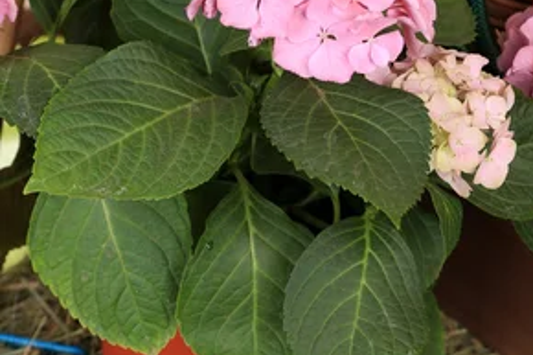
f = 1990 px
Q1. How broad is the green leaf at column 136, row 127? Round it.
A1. about 3 inches

